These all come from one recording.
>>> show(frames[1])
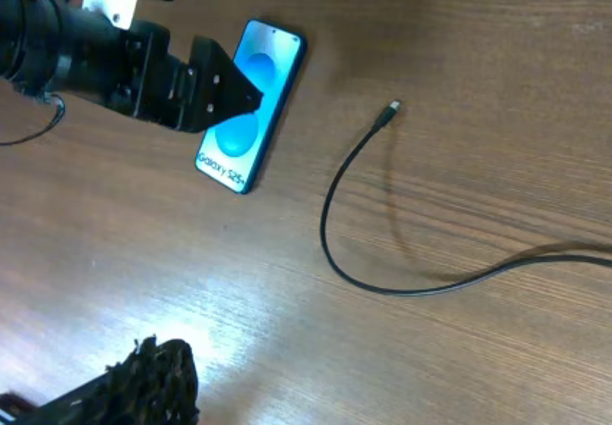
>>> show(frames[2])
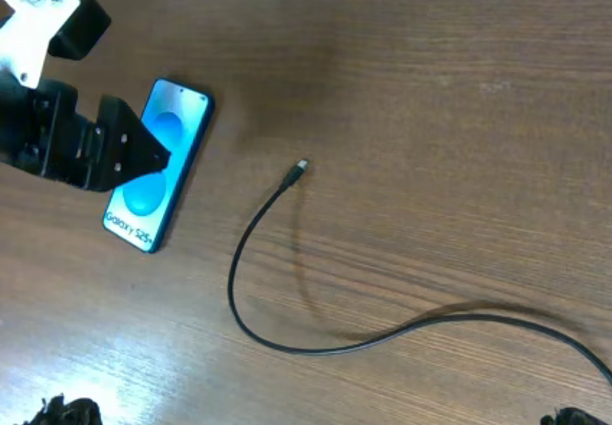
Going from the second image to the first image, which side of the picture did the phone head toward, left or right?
Right

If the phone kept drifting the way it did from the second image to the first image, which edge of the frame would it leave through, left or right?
Right

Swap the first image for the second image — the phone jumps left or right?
Left

